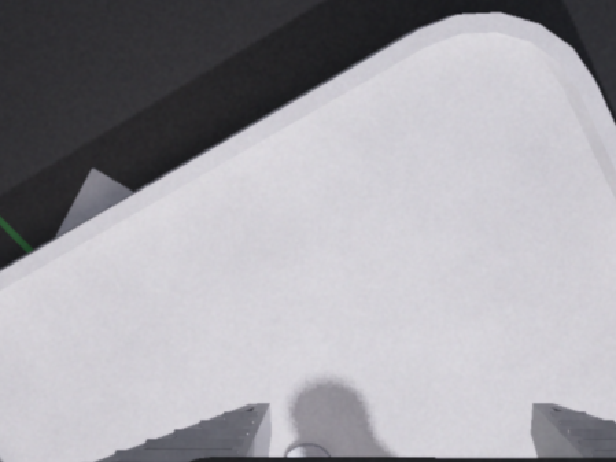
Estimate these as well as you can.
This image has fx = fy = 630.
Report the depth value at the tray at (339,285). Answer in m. 0.247 m
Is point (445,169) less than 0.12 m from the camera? no
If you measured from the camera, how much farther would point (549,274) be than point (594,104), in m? 0.037 m
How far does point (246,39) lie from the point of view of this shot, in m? 0.224 m
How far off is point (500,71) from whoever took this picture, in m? 0.218 m
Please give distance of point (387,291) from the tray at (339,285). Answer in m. 0.019 m
